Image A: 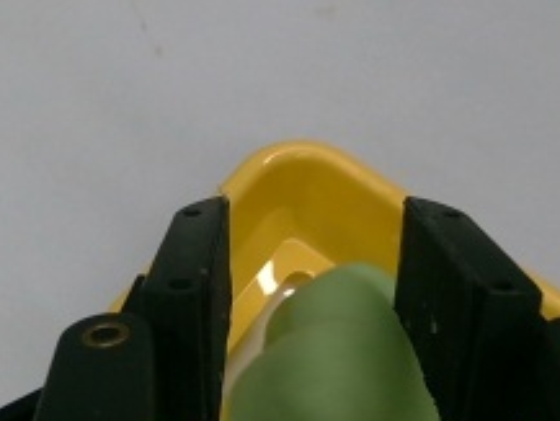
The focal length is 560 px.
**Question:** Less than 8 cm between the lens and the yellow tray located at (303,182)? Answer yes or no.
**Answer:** No.

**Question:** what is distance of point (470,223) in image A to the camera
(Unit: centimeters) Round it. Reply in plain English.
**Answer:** Roughly 9 cm.

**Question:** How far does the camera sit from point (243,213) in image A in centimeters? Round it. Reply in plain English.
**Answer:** The depth is 15 cm.

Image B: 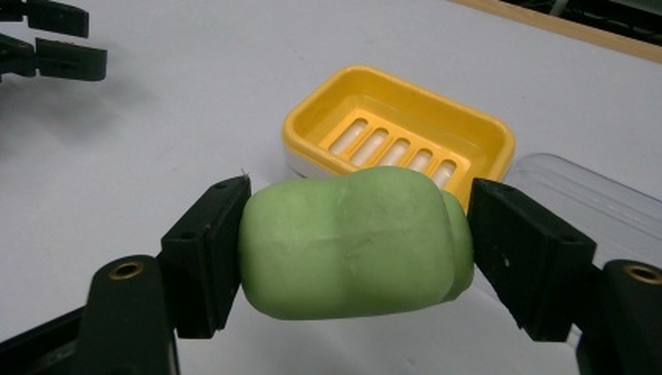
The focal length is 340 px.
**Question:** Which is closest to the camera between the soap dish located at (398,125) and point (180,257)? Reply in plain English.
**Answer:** Point (180,257) is nearer.

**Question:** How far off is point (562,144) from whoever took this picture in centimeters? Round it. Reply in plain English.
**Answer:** I'd say 25 cm.

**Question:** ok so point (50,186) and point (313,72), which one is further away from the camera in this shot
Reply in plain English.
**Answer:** Point (313,72).

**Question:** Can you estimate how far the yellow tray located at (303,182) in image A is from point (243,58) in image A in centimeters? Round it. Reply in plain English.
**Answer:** Roughly 8 cm.

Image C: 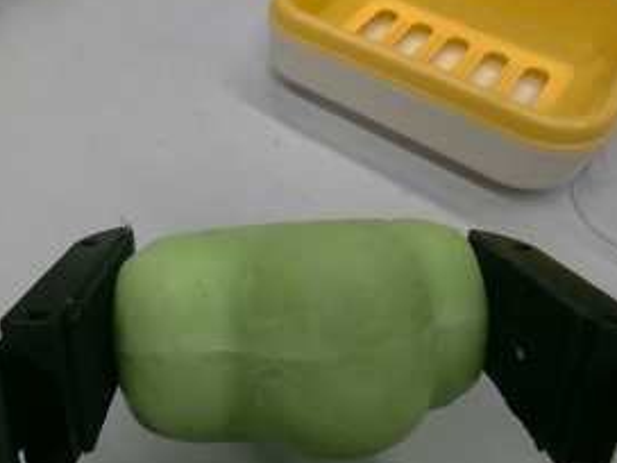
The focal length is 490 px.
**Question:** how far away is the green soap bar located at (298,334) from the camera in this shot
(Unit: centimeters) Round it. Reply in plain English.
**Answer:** About 7 cm.

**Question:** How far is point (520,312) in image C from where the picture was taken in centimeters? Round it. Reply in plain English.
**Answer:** 8 cm from the camera.

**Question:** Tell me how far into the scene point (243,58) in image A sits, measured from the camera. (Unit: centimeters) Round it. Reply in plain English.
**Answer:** Depth: 21 cm.

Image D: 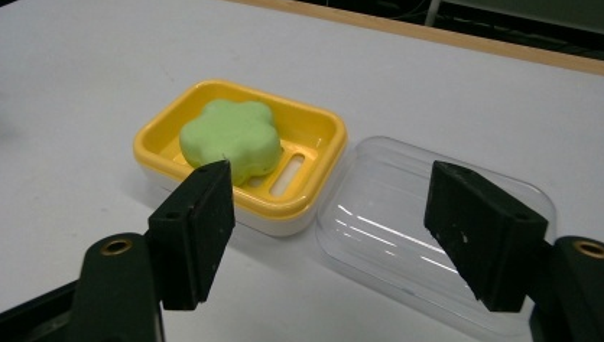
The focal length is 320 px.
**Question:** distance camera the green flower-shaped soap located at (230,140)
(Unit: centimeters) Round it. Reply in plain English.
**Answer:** Around 19 cm.

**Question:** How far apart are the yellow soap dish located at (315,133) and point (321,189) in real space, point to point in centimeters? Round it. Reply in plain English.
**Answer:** Close to 6 cm.

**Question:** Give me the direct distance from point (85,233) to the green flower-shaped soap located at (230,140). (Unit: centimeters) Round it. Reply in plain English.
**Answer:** They're about 12 cm apart.

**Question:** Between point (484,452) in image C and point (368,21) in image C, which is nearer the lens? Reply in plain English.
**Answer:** Point (484,452) in image C is closer to the camera.

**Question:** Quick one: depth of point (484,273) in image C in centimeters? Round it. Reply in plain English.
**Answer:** It's about 9 cm away.

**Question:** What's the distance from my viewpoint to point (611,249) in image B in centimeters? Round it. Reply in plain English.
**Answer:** About 20 cm.

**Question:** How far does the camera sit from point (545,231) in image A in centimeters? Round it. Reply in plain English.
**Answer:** Somewhere near 19 cm.

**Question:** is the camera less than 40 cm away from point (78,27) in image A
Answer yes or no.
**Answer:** Yes.

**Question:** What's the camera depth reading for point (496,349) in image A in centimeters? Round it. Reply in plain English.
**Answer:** Depth: 7 cm.

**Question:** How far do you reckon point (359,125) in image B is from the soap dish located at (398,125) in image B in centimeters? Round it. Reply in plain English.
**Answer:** About 3 cm apart.

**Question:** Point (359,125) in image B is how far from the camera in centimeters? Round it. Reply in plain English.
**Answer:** Approximately 25 cm.

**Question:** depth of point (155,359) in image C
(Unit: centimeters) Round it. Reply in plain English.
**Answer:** It's 7 cm away.

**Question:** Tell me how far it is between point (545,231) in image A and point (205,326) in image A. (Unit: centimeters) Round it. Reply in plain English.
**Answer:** About 15 cm, straight-line.

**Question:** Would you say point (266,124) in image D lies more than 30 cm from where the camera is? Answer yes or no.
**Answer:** No.

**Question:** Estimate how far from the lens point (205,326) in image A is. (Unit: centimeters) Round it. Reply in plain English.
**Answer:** Depth: 8 cm.

